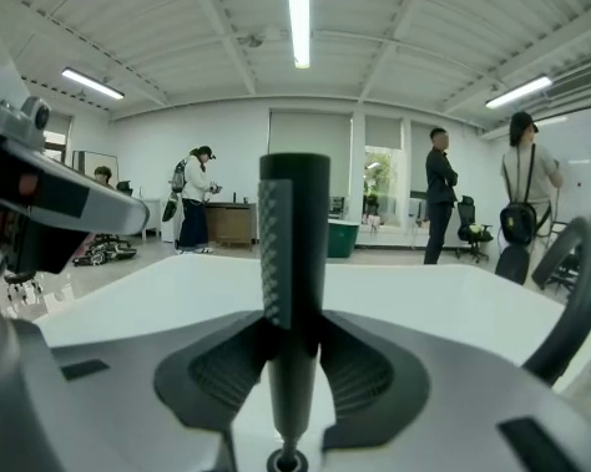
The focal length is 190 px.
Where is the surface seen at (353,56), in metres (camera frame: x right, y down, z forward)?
(0.784, -2.378, 1.808)

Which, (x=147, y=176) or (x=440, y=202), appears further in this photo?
(x=147, y=176)

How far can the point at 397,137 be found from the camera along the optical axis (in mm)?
2960

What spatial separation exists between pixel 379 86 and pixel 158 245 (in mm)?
4519

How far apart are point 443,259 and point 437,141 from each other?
2012mm

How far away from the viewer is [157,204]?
3.189 m

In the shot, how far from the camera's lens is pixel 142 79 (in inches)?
76.91

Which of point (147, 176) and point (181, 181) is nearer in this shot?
point (181, 181)

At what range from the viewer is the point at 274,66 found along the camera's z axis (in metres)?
2.128

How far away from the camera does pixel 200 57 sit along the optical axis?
179.0cm

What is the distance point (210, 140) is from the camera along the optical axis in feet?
9.862

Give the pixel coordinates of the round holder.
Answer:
(287, 465)

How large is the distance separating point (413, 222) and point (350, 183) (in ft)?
4.618

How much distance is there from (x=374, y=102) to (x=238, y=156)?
105.04 inches

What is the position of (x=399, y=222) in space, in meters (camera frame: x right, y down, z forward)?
(1.965, -0.232, 3.281)

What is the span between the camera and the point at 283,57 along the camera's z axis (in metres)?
1.942

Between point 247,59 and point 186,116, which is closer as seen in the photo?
point 247,59

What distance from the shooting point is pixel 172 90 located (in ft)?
8.144
